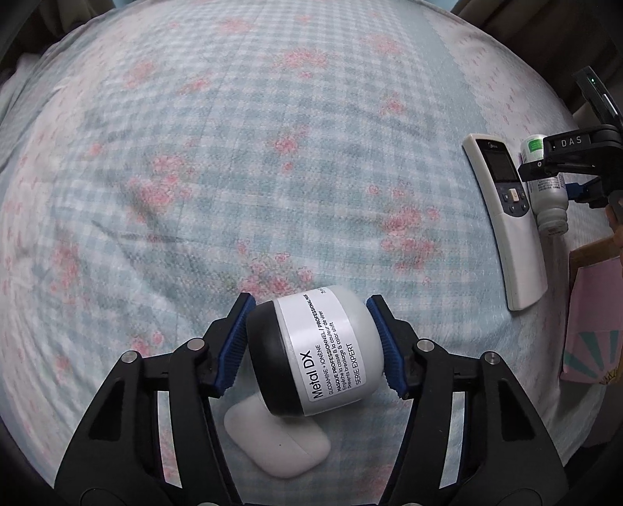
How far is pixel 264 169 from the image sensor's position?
140 mm

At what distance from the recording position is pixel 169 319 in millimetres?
114

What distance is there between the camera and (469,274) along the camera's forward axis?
0.14 meters

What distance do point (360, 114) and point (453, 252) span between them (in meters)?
0.12

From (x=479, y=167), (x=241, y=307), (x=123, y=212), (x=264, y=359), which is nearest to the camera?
(x=264, y=359)

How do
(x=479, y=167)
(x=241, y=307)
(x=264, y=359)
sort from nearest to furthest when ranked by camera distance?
(x=264, y=359), (x=241, y=307), (x=479, y=167)

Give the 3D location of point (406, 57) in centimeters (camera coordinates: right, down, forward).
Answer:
(10.4, -19.9, 19.3)

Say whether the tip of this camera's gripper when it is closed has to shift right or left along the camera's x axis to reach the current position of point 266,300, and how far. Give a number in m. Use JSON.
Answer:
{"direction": "left", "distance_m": 0.024}

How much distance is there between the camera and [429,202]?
5.97 inches

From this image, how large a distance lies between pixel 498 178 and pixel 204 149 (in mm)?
226

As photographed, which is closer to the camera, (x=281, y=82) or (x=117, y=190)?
(x=117, y=190)

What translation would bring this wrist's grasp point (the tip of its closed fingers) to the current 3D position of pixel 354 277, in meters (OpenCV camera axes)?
(0.024, -0.013, 0.002)

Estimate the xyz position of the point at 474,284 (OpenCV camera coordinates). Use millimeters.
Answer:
(116, 33, 141)

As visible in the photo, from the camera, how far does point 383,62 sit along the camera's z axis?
0.18 metres

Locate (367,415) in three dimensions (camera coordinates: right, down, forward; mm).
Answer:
(34, 107, 114)

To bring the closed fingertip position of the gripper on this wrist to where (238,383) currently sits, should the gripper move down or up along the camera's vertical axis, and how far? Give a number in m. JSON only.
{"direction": "down", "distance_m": 0.044}

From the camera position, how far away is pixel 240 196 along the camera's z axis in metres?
0.13

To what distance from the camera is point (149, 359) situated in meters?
0.07

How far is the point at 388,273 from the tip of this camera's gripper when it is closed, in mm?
48

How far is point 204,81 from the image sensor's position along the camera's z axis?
0.15 meters

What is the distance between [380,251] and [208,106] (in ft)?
0.52

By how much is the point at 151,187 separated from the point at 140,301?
73 millimetres

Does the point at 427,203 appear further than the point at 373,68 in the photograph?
No

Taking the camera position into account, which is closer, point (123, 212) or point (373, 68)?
point (123, 212)

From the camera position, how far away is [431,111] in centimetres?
17.5

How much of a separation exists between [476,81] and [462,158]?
170 millimetres

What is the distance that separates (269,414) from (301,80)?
224 millimetres
